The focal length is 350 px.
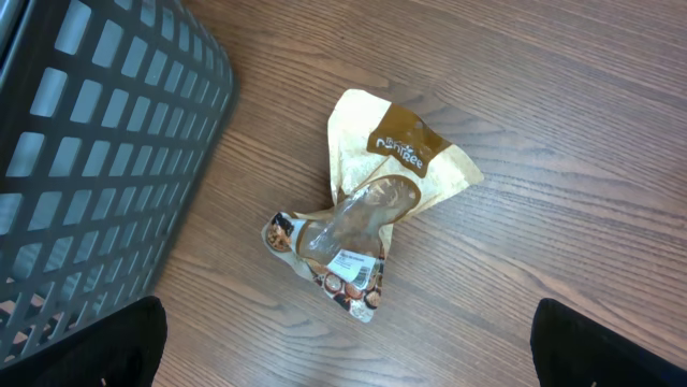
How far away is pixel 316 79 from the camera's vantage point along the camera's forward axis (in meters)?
0.397

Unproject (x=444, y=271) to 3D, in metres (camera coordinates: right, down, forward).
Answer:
(0.108, 0.083, 0.380)

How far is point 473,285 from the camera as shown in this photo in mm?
375

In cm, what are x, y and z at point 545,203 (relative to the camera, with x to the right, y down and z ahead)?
(20.9, 0.9, 36.1)

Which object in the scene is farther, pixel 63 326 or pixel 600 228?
pixel 600 228

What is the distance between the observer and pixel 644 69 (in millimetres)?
343

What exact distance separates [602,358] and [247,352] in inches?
16.69

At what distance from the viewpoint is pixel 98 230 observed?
11.32 inches

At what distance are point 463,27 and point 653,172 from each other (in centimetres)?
24.1

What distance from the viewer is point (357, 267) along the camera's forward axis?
33.5 cm

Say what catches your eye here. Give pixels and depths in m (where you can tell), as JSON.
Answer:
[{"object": "tan snack pouch", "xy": [370, 216], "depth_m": 0.332}, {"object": "grey mesh basket", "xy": [108, 141]}]

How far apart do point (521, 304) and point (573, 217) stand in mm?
106

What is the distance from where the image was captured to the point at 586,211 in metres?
0.355

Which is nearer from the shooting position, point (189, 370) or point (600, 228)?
point (600, 228)

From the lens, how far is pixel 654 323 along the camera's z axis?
1.142 feet

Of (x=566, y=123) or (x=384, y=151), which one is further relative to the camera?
(x=566, y=123)

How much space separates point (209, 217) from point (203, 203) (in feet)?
0.062

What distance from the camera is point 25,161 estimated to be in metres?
0.198
